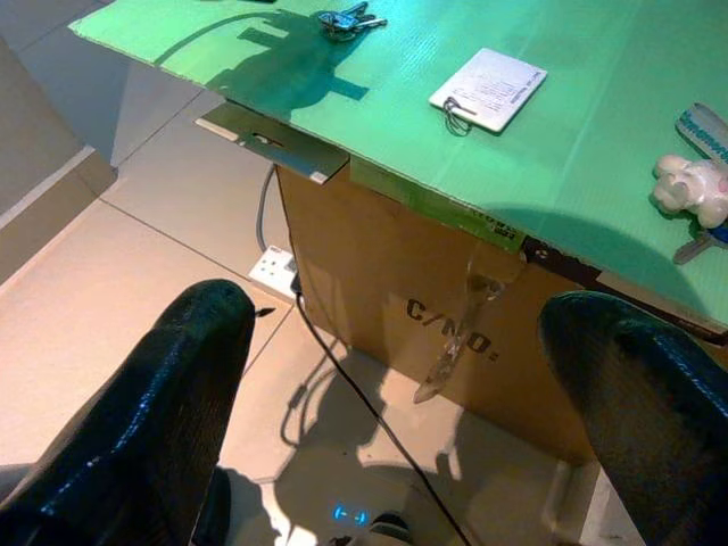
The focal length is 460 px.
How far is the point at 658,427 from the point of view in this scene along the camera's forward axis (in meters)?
0.068

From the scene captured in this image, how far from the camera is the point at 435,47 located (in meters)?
0.326

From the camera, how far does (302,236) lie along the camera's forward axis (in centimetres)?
56.5

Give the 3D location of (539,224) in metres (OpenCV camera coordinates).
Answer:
(0.092, -0.023, 0.241)

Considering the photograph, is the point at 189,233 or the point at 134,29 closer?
the point at 134,29

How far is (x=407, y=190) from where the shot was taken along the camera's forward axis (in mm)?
298

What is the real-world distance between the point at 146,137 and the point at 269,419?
27.70 inches

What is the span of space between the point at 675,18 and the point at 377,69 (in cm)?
24.8

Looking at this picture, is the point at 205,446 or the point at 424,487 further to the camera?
the point at 424,487

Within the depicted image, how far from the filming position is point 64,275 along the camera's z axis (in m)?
0.878

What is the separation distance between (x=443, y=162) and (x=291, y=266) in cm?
62.4

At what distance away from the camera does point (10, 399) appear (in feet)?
2.515

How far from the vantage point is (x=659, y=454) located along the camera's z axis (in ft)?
0.223

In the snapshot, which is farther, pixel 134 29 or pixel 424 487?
pixel 424 487

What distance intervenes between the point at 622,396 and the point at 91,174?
107.2 cm

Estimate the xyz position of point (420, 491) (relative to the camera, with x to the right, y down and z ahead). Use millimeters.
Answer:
(84, 343, 694)

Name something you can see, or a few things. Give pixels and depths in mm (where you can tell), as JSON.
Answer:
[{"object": "cable", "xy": [356, 388]}, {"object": "cardboard box", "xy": [456, 330], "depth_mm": 532}]

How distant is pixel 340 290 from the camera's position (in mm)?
638
